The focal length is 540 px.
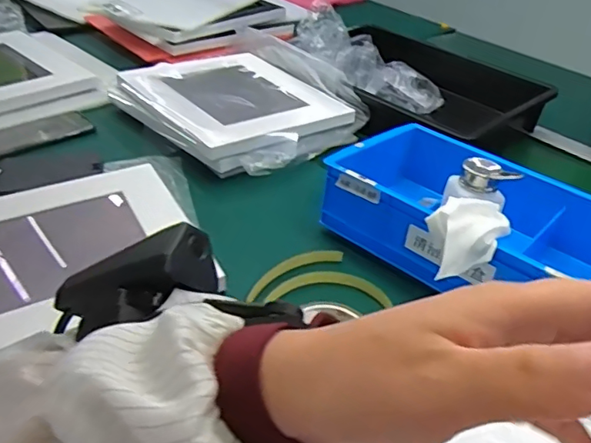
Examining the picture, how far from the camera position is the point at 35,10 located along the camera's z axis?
1.214m

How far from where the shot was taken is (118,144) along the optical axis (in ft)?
2.725

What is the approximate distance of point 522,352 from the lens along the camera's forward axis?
13.1 cm

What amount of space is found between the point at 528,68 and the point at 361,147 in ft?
3.364

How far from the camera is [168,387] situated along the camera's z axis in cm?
17.1

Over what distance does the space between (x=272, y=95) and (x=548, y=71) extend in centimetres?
96.4

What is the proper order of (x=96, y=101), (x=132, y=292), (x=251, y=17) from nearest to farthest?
1. (x=132, y=292)
2. (x=96, y=101)
3. (x=251, y=17)

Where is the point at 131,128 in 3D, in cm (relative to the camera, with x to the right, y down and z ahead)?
(-24.8, -14.2, 84.5)

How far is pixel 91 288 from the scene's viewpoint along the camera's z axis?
250 mm

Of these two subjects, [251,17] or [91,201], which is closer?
[91,201]

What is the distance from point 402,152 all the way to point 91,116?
47.5 cm

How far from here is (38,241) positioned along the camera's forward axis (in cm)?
67.4

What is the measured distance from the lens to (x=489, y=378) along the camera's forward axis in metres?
0.133

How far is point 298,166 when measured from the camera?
74.5cm

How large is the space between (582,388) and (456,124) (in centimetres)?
87.4

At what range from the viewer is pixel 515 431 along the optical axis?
413 millimetres

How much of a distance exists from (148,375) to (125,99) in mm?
758

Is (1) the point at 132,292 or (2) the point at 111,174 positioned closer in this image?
(1) the point at 132,292

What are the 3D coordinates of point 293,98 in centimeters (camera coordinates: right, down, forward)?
(-0.2, -19.6, 86.0)

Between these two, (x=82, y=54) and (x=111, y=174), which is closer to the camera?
(x=111, y=174)

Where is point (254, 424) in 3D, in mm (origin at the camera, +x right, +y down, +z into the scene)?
(-13, 68, 184)

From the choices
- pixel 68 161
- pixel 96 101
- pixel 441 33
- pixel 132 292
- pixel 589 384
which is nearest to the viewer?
pixel 589 384

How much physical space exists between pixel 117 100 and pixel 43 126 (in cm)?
11.2
